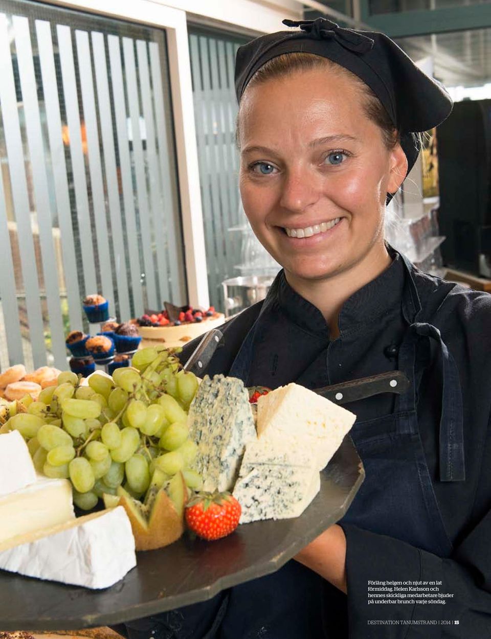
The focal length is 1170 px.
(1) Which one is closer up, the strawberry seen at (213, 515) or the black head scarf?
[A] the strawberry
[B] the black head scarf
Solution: A
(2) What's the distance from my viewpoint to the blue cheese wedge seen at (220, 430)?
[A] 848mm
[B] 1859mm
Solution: A
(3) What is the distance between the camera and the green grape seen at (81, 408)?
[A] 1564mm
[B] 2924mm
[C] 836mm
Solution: C
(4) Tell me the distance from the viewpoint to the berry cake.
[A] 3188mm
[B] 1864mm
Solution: B
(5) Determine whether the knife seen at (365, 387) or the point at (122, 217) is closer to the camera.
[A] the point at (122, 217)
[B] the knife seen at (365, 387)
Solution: B
